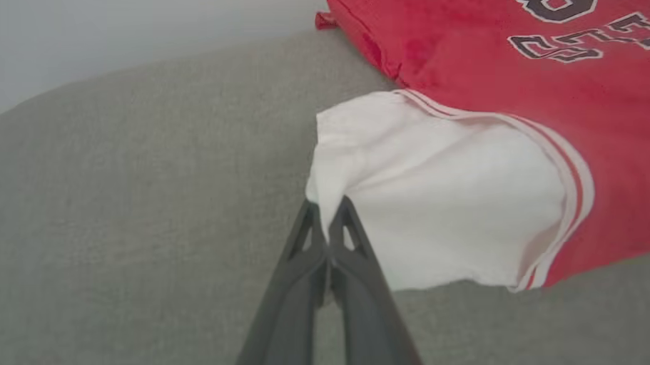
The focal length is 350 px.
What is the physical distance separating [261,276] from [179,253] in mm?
53

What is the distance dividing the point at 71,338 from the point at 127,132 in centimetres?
13.5

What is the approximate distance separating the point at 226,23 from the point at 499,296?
1.177 feet

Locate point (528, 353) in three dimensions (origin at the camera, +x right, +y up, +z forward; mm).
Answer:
(99, -83, 173)

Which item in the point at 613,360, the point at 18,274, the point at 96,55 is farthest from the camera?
the point at 96,55

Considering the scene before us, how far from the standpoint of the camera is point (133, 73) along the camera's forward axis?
28.0cm

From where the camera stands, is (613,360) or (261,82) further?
(261,82)

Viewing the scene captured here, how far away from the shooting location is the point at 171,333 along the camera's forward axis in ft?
0.65

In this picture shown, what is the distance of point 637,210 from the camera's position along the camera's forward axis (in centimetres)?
14.6

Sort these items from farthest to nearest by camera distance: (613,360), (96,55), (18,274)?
(96,55), (18,274), (613,360)

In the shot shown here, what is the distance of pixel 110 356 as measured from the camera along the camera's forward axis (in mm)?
198

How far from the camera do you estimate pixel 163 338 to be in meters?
0.20

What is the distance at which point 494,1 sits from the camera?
0.24 meters

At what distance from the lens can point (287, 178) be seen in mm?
220

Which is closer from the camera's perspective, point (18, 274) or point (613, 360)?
point (613, 360)

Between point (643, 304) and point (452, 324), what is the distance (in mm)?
99

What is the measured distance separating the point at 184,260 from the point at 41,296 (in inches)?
3.70

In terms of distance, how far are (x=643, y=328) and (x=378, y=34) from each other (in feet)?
0.76

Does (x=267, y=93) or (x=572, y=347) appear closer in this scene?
(x=572, y=347)

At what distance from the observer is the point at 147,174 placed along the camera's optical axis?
0.779 ft

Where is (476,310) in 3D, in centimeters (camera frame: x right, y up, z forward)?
(7.7, -6.5, 18.1)

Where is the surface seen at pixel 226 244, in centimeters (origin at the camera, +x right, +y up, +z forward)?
(-5.7, -3.6, 21.0)

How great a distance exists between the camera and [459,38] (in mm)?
231
